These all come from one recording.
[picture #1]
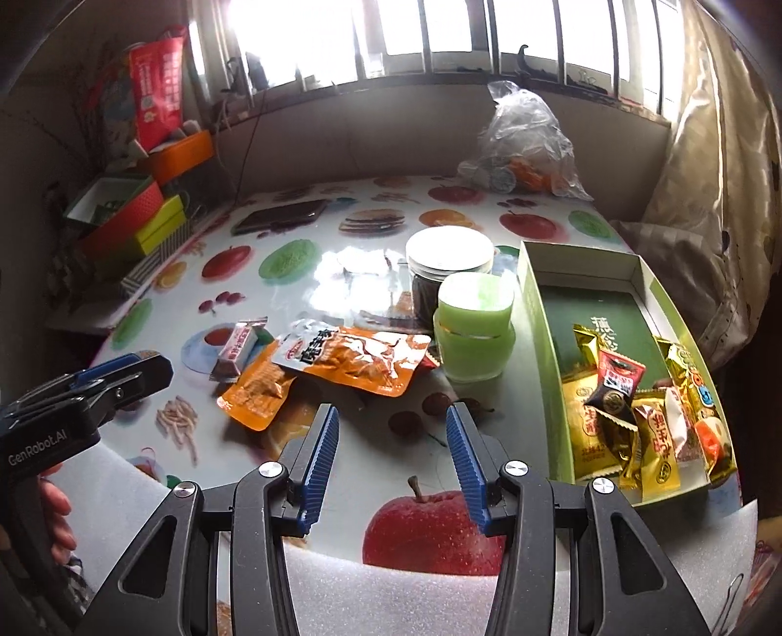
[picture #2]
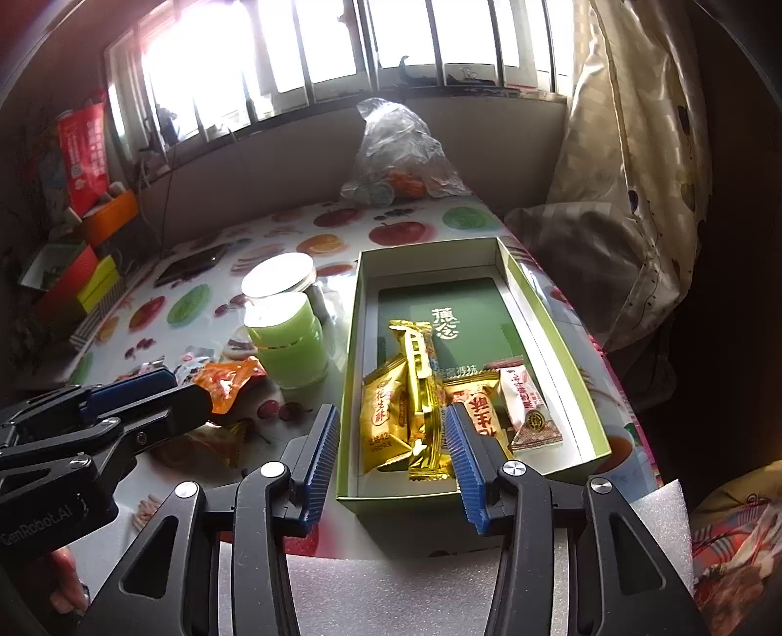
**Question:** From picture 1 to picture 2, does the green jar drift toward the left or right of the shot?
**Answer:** left

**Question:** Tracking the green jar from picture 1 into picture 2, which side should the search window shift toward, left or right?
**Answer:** left

